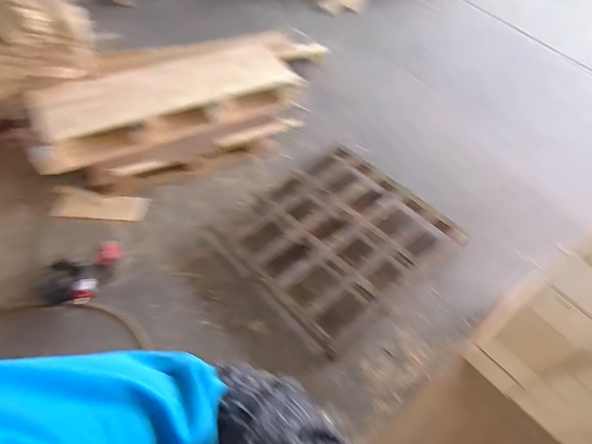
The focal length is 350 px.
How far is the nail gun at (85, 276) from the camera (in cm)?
154.5
